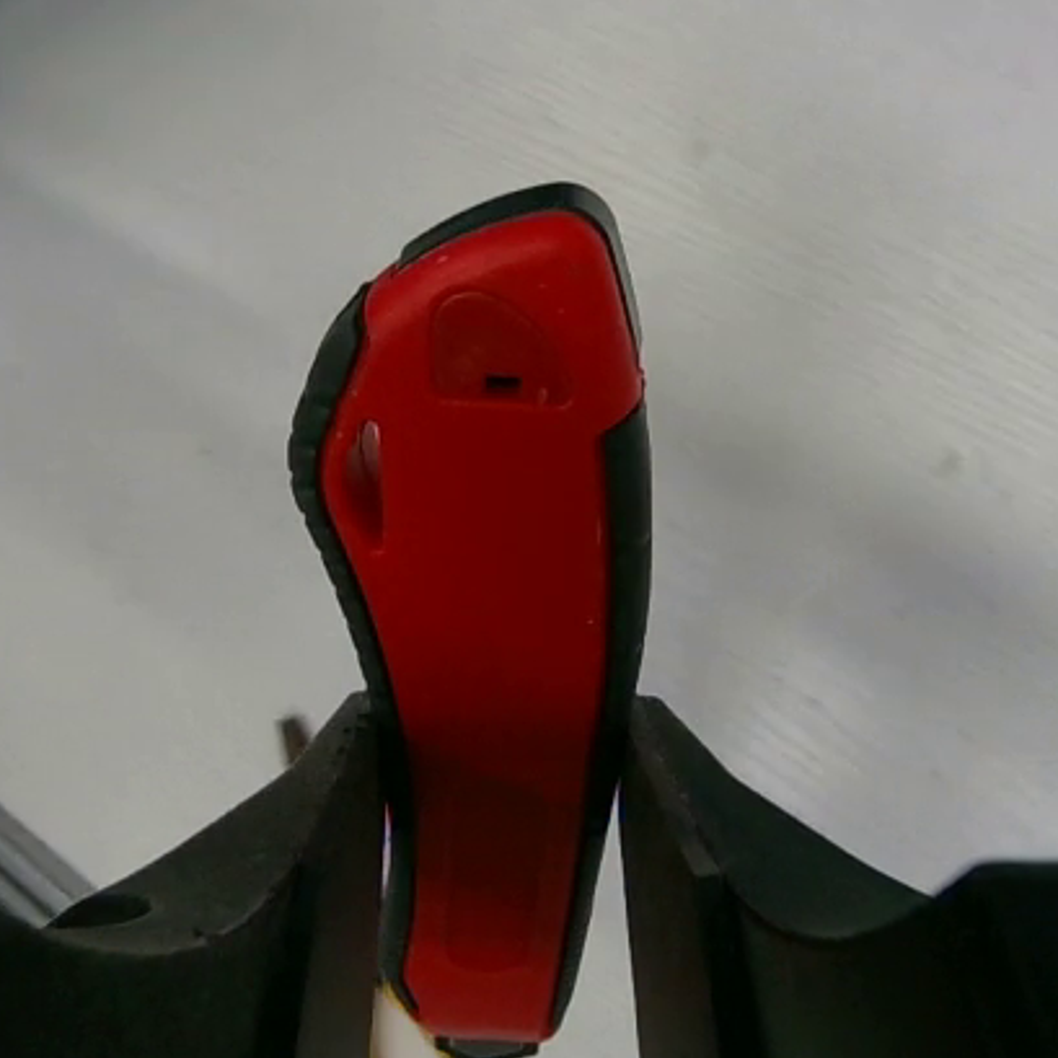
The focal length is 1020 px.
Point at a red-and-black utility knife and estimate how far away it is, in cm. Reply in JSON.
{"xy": [469, 469], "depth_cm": 10.7}
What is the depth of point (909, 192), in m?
0.242
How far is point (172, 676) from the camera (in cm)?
33.9
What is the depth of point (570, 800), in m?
0.133
